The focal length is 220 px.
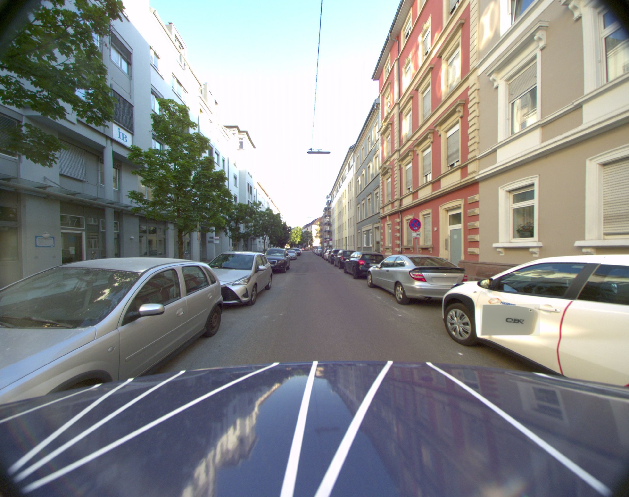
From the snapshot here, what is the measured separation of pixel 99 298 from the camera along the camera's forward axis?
234 centimetres

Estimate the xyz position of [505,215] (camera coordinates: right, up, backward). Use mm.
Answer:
(6563, 1212, -7643)

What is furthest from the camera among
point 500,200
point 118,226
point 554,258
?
point 118,226

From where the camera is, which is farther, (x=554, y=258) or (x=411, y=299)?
(x=554, y=258)

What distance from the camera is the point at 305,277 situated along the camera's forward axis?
12.8 metres

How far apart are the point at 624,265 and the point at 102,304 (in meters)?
9.23

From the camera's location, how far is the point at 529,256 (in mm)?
6741

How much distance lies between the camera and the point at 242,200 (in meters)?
32.9

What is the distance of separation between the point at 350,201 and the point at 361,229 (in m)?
8.13

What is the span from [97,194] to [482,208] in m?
17.1

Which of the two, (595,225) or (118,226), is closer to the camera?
(595,225)

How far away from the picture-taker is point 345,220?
38.3 meters

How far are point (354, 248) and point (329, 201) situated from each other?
3214 cm

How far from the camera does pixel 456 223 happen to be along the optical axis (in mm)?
11119

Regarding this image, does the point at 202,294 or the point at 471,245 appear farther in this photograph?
the point at 471,245

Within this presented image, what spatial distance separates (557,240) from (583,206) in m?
0.99

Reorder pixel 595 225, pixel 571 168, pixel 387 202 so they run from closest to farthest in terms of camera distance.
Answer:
1. pixel 595 225
2. pixel 571 168
3. pixel 387 202

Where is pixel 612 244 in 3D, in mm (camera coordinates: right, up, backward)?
(6840, 158, -5085)

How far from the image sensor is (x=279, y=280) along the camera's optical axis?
12.2 m

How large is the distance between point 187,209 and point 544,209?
1174 centimetres

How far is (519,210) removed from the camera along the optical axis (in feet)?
24.0

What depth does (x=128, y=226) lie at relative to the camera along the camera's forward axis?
12.2 meters

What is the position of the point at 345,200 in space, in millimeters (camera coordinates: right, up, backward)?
(5196, 8820, -38631)
